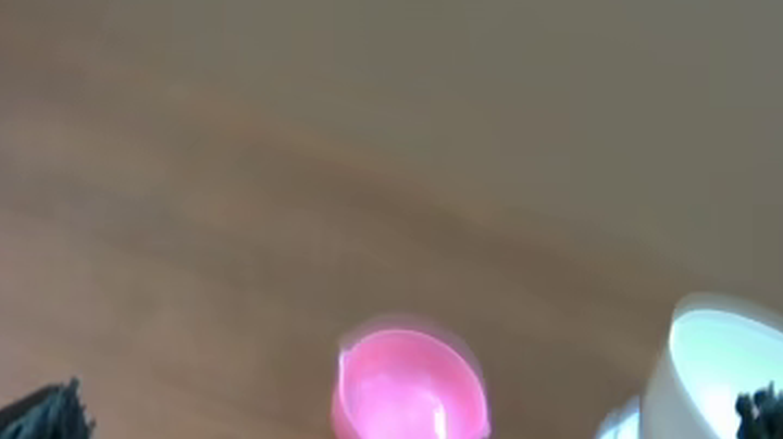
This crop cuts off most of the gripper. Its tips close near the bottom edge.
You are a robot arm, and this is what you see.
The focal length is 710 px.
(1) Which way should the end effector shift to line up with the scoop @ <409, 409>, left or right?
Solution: Easy: left.
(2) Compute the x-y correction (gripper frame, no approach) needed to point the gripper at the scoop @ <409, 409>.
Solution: Move 1.2 centimetres to the left and 19.7 centimetres down.
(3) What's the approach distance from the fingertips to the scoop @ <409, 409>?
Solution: About 20.7 centimetres along the axis.
